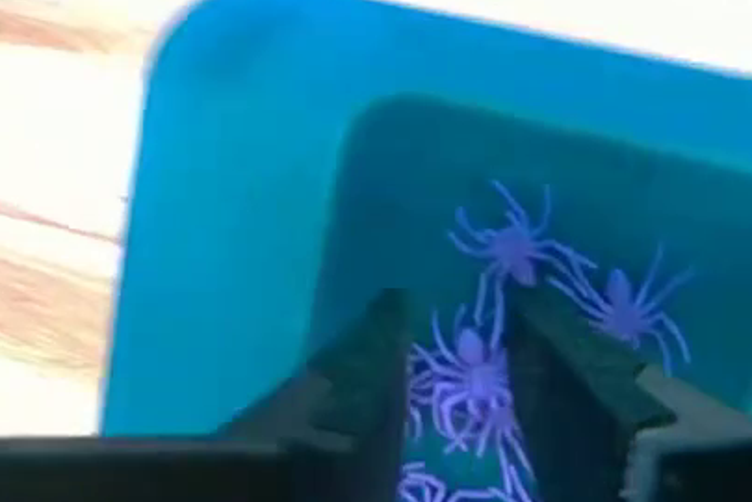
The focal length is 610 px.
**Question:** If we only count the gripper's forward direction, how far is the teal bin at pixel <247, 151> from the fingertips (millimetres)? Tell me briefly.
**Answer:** The teal bin at pixel <247, 151>: 55 mm.

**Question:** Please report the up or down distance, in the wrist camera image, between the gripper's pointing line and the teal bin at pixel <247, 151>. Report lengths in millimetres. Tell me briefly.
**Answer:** Jog 14 mm up.

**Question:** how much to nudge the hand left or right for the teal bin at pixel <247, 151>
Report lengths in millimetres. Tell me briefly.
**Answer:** It's 52 mm left.

